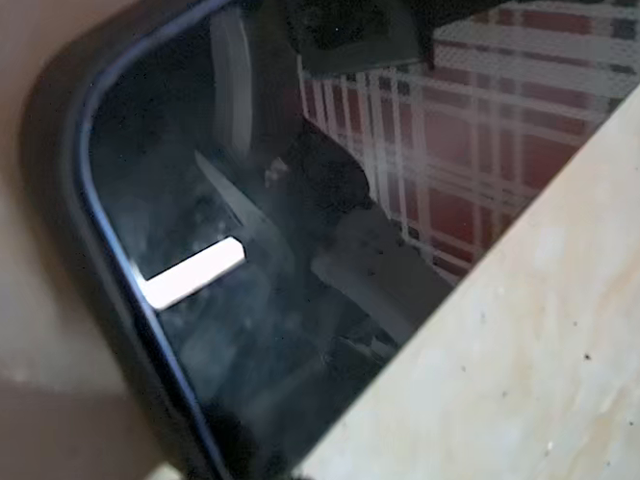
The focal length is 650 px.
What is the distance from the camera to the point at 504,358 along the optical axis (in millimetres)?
187

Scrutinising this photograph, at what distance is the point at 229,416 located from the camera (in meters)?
0.094

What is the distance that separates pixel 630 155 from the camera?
0.730 feet

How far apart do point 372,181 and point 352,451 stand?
0.065 m

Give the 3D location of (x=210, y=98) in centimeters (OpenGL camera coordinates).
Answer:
(-1.4, 1.6, -7.8)

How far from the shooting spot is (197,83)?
0.076m

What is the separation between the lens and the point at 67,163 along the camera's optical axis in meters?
0.068

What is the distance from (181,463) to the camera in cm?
9.7

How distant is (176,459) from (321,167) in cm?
4.5

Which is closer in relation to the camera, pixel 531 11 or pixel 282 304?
pixel 282 304

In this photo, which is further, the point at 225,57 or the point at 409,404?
the point at 409,404

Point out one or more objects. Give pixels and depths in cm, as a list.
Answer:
- matte black phone case [58,138]: 6.7 cm

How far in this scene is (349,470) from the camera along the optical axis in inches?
5.73

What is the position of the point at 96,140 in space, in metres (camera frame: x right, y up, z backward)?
(-0.025, 0.010, -0.069)

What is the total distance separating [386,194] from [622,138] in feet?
0.453

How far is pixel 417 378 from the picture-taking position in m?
0.157

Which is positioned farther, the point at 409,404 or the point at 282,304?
the point at 409,404

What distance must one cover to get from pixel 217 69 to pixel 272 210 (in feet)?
0.069
